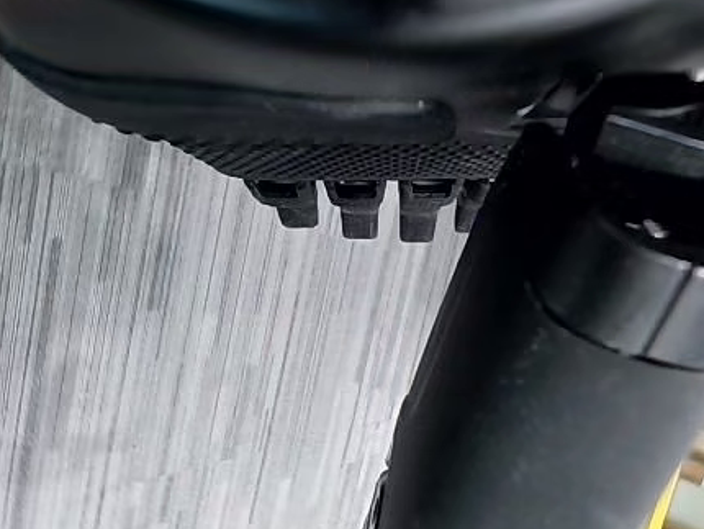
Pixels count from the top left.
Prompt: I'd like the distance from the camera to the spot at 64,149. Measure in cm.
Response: 64.9

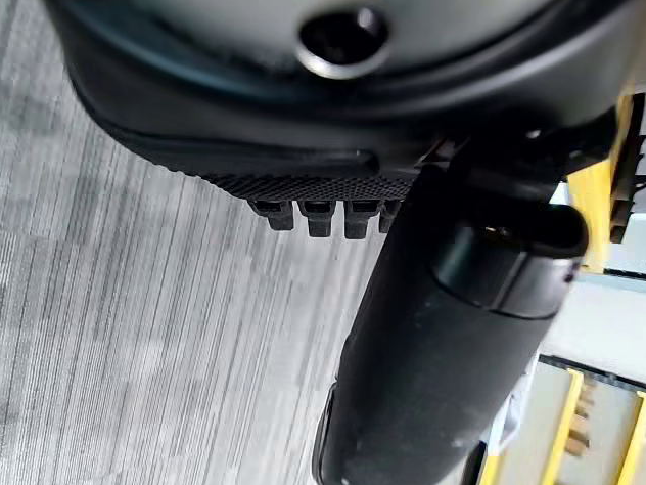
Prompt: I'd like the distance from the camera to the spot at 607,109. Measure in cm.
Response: 5.3

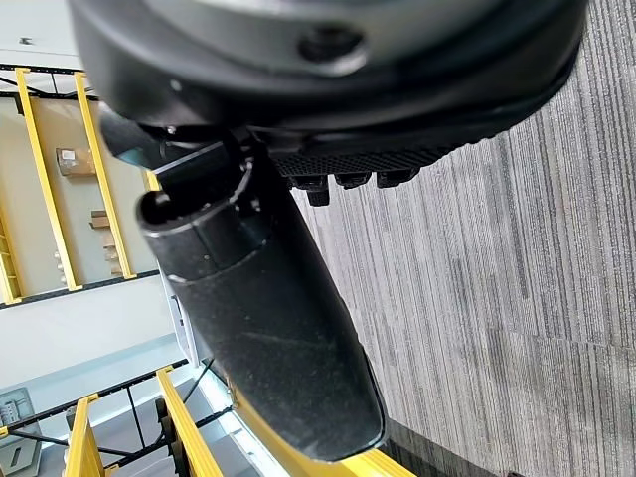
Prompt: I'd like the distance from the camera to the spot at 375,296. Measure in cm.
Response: 101.8

